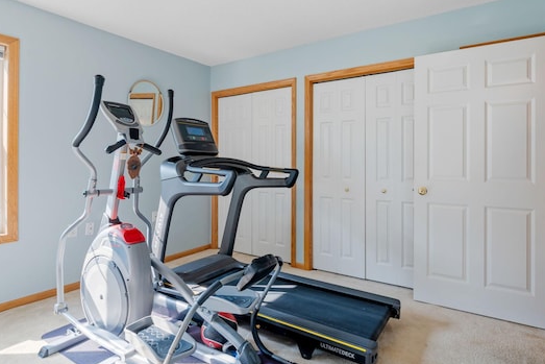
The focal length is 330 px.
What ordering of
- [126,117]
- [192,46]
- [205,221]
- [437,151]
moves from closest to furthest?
[126,117], [437,151], [192,46], [205,221]

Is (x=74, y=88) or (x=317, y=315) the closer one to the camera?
(x=317, y=315)

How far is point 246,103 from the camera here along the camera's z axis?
414cm

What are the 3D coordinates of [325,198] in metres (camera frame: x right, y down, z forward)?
(0.58, 0.18, 3.52)

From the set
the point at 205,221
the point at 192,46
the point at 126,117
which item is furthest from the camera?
the point at 205,221

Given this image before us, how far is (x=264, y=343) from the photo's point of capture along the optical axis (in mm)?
2192

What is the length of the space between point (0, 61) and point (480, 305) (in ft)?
14.1

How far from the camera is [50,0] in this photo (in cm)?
270

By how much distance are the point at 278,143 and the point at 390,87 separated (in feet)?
4.60

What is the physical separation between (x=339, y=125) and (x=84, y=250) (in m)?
2.76

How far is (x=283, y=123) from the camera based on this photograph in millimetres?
3810

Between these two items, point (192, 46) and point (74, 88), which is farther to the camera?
point (192, 46)

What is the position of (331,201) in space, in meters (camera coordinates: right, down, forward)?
(0.64, 0.21, 3.48)

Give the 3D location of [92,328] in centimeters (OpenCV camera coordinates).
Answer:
(-110, 90, 213)

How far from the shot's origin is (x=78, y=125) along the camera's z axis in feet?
10.3

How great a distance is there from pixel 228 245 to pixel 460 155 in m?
1.95

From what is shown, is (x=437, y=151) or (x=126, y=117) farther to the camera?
(x=437, y=151)

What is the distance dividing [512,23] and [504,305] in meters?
2.17

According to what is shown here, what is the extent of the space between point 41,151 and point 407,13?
133 inches

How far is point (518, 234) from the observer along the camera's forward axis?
2.34 metres

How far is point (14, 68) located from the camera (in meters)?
2.74

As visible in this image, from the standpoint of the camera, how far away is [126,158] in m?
2.12

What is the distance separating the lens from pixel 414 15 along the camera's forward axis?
2.77 m
